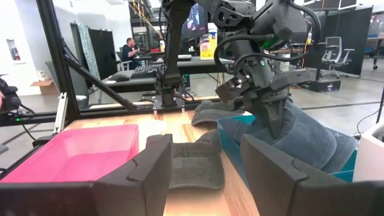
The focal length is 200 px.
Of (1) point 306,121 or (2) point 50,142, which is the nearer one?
(1) point 306,121

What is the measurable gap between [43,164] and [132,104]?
1.343 feet

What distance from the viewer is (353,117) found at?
263.5 cm

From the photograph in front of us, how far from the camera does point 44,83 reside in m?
4.643

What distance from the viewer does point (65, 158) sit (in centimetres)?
45.8

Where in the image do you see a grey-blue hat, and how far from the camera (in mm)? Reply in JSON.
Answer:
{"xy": [306, 135], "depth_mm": 334}

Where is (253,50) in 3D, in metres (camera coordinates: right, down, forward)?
(0.115, -0.108, 0.352)

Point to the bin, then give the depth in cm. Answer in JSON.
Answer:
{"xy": [231, 129], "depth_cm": 39.5}

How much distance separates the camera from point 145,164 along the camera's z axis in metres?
0.069

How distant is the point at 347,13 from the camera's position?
4434 mm

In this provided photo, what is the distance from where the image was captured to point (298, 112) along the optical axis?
0.366 metres

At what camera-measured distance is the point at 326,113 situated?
2.804m

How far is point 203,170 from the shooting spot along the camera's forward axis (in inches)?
13.41

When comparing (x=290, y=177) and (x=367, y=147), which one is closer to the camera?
(x=290, y=177)

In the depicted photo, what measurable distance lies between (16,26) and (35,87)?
53.36 inches

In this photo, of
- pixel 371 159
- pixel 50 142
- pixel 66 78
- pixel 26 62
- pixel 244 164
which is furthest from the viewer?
pixel 26 62

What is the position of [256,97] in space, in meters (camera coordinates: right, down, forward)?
(0.120, -0.021, 0.352)

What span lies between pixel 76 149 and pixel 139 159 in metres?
0.500

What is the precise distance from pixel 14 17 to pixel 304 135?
230.90 inches
